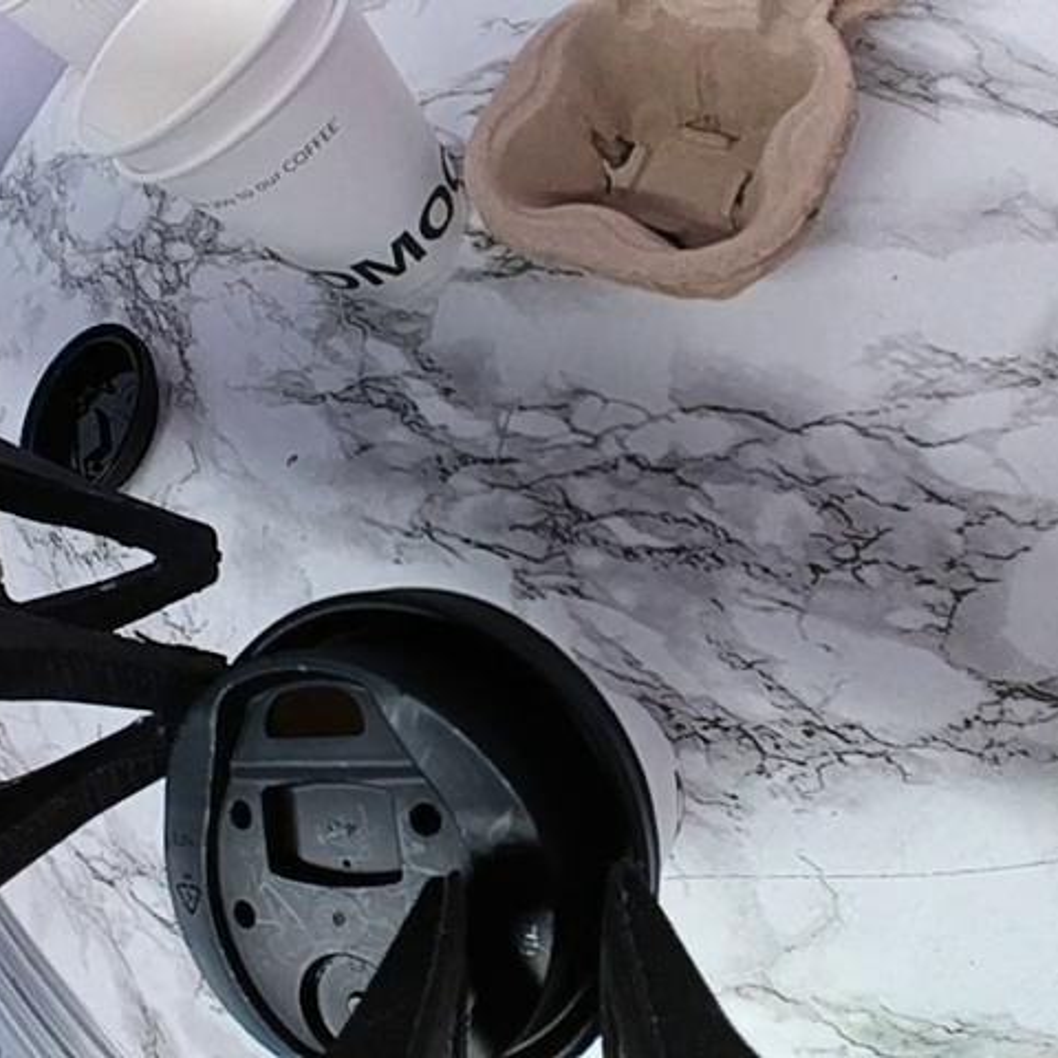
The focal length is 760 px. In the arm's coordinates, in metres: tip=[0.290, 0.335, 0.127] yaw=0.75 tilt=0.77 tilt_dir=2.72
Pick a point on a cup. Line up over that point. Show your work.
Cup: at (267, 111)
Going straight down, the gripper lands at: (535, 908)
Offset right in the image ≈ -0.070 m
Offset up in the image ≈ 0.168 m
Image right, in the arm's axes = (cos(yaw), sin(yaw)) = (cos(0.75), sin(0.75)) = (0.732, 0.682)
Image up, in the arm's axes = (-sin(yaw), cos(yaw)) = (-0.682, 0.732)
Move = offset right × image right + offset up × image up = -0.070 × (0.732, 0.682) + 0.168 × (-0.682, 0.732) = (-0.166, 0.075) m
Target = tip + move = (0.290, 0.335) + (-0.166, 0.075) = (0.124, 0.410) m
Distance to move = √((-0.166)² + 0.075²) = 0.182 m
Lined up to begin with (within 0.02 m)? 0.182 ≥ 0.02, so no
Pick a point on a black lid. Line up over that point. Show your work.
Black lid: at (91, 419)
Going straight down, the gripper lands at: (535, 908)
Offset right in the image ≈ -0.260 m
Offset up in the image ≈ 0.154 m
Image right, in the arm's axes = (cos(yaw), sin(yaw)) = (cos(0.75), sin(0.75)) = (0.732, 0.682)
Image up, in the arm's axes = (-sin(yaw), cos(yaw)) = (-0.682, 0.732)
Move = offset right × image right + offset up × image up = -0.260 × (0.732, 0.682) + 0.154 × (-0.682, 0.732) = (-0.295, -0.065) m
Target = tip + move = (0.290, 0.335) + (-0.295, -0.065) = (-0.005, 0.270) m
Distance to move = √((-0.295)² + (-0.065)²) = 0.302 m
Lined up to begin with (within 0.02 m)? 0.302 ≥ 0.02, so no
